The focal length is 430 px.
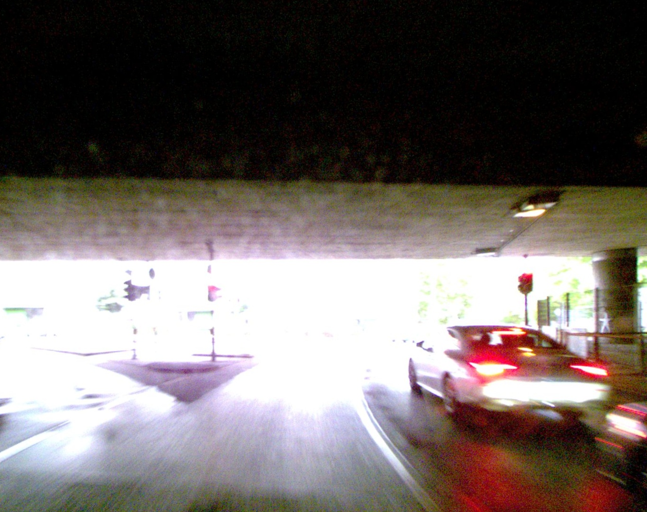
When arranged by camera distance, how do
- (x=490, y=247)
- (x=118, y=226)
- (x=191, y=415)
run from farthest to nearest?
(x=490, y=247) > (x=118, y=226) > (x=191, y=415)

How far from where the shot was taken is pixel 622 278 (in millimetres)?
23258

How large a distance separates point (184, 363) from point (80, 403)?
698cm

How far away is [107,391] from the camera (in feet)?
29.4

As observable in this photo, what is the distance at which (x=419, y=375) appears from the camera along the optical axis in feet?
29.2

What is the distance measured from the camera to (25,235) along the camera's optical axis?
11.8 meters

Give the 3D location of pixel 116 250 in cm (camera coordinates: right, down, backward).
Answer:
(-767, -32, -1494)

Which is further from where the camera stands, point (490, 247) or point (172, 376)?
point (490, 247)

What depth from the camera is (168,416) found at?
22.5 ft

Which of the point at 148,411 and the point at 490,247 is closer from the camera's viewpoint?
the point at 148,411

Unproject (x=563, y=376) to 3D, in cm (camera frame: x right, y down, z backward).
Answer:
(295, 158, -617)

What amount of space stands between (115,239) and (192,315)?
107 ft

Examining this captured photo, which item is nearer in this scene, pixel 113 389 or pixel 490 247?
pixel 113 389

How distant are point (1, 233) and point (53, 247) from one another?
2.54 metres

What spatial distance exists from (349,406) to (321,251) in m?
11.0

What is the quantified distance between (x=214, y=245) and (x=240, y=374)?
537 cm

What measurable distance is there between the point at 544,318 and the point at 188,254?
600 inches

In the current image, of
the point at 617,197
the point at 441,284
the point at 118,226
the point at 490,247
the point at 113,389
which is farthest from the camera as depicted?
the point at 441,284

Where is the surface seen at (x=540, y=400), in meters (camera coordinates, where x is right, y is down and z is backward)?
(2.63, 1.85, -5.97)

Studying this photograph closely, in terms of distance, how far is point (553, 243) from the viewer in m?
20.8

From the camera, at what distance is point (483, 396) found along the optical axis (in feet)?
20.2

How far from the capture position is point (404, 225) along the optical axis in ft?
47.7

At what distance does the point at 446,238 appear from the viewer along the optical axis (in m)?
17.8
